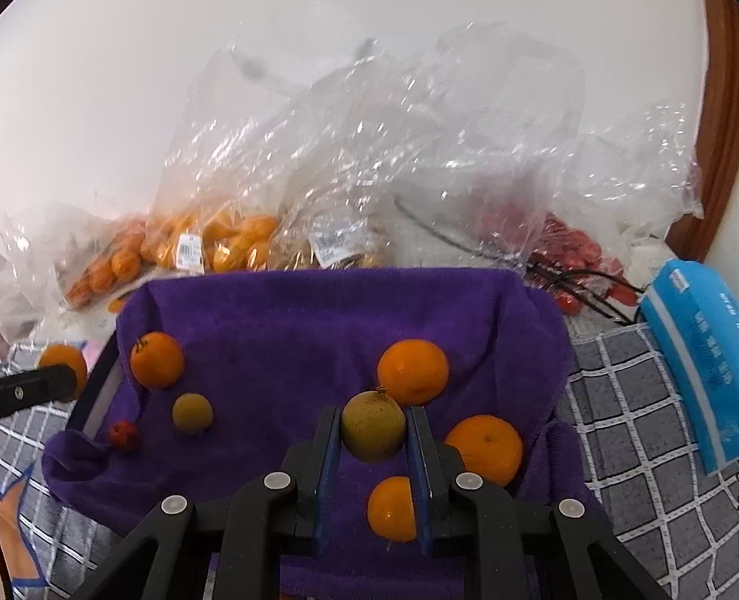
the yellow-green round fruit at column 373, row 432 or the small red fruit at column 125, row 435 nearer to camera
The yellow-green round fruit

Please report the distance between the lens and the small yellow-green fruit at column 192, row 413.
Approximately 18.3 centimetres

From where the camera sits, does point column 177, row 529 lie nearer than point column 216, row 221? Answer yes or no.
Yes

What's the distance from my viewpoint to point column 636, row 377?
Approximately 18.2 centimetres

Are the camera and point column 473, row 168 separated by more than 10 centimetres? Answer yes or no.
Yes

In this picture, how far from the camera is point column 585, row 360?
Approximately 20.6 centimetres

